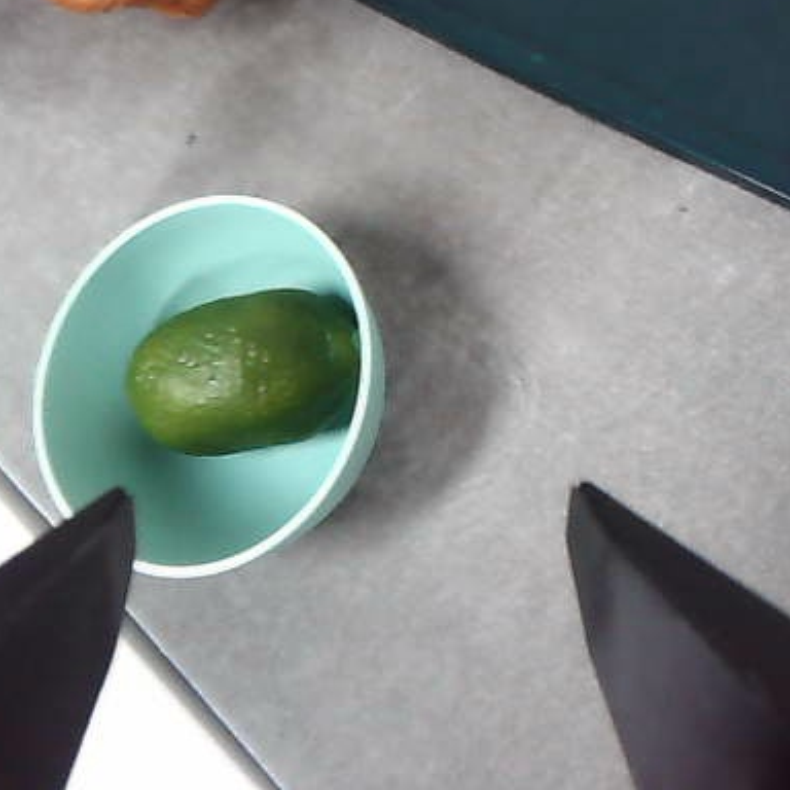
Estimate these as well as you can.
(1) Of two statements, 'the avocado is left of the centre' and 'the avocado is right of the centre', which is true, the second or the first?
a. the first
b. the second
Solution: a.
(2) Dragging the avocado to the right in the image: away from the centre or toward the centre?
a. toward the centre
b. away from the centre
Solution: a.
